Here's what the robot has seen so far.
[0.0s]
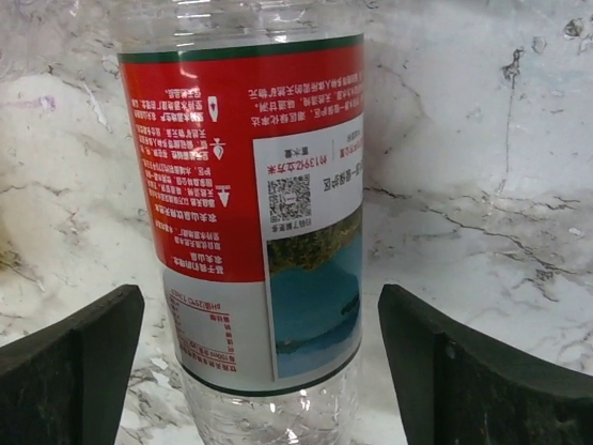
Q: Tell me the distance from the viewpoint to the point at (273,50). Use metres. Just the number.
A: 0.095
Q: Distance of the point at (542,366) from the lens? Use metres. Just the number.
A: 0.083
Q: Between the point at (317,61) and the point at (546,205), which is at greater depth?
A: point at (546,205)
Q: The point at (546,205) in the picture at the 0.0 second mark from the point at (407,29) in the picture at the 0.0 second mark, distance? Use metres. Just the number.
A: 0.072
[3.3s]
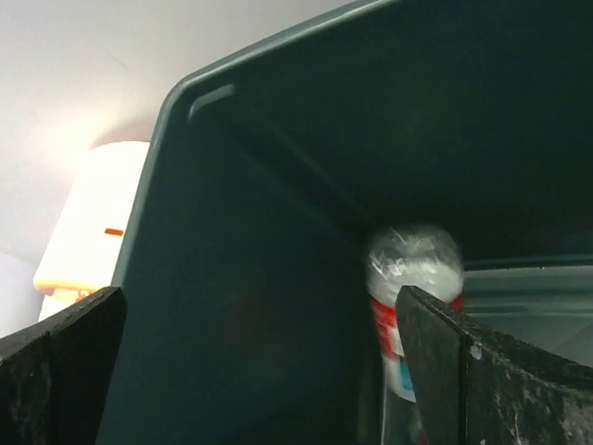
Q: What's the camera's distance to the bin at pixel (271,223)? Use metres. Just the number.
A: 0.365
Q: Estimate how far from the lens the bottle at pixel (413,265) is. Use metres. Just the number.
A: 0.370
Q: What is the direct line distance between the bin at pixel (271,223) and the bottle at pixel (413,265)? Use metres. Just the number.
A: 0.117
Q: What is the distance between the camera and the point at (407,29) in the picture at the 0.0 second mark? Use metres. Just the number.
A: 0.142
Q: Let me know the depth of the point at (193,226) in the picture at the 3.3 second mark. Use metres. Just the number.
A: 0.300
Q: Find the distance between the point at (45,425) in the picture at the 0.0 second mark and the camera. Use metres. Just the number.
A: 0.084
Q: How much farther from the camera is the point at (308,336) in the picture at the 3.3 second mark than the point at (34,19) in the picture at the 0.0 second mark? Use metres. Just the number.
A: 0.229
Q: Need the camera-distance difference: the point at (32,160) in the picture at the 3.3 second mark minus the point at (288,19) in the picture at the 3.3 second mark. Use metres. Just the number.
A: 0.216
